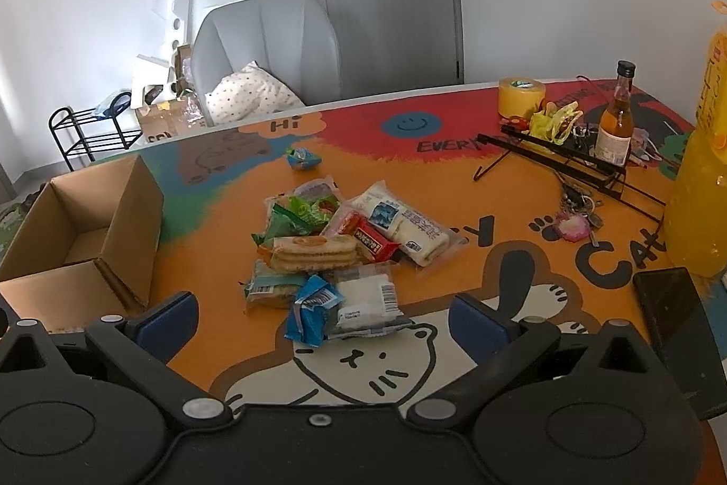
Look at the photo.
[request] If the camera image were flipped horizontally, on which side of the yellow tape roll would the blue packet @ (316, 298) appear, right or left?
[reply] Right
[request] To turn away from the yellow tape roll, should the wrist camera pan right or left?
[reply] Left
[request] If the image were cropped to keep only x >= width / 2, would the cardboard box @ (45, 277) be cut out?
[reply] Yes
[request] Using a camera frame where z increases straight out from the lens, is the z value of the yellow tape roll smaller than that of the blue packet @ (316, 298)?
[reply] No
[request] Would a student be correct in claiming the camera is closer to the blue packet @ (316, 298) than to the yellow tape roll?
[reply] Yes
